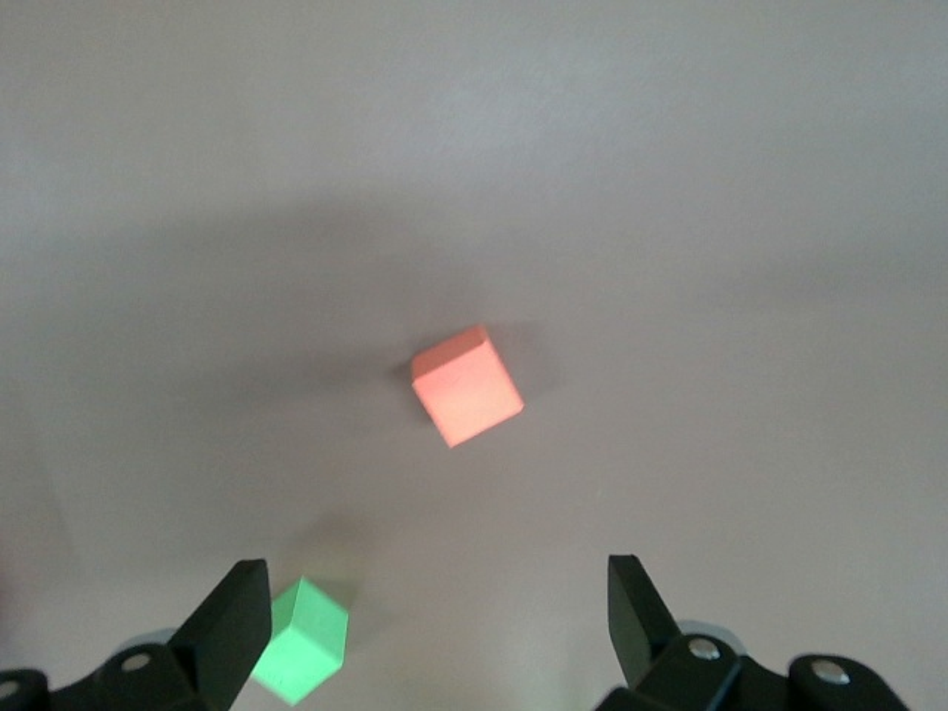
Measure the gap from the fingertips to the block near [462, 384]. 10.2 inches.
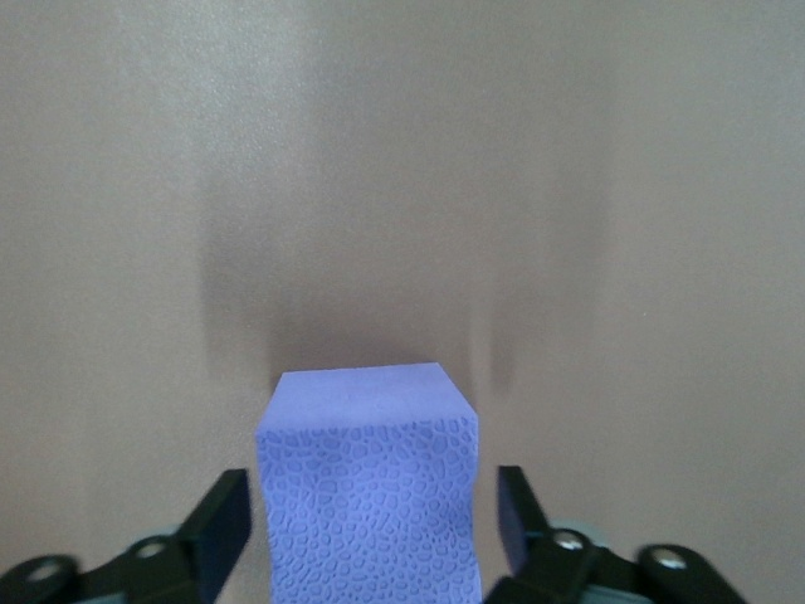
Measure the gap from the fingertips to the purple foam cube. 1.6 inches.
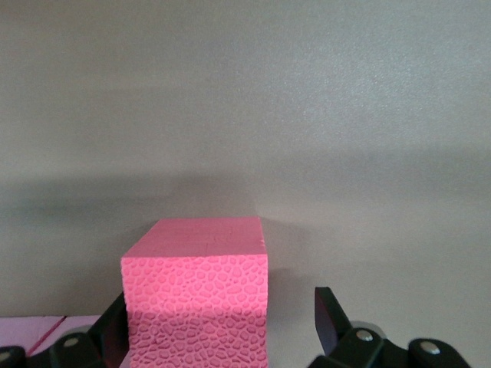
Measure the gap from the fingertips to the red block near [195, 274]. 2.1 inches.
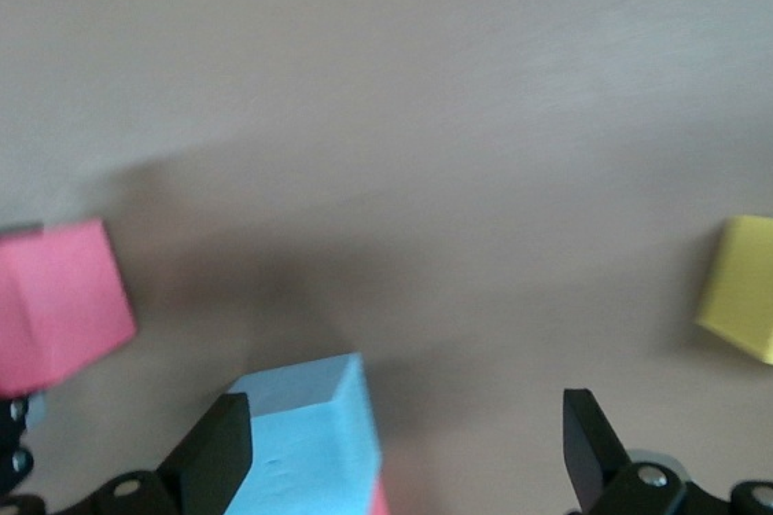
Measure the gap from the fingertips to the light blue block. 3.4 inches.
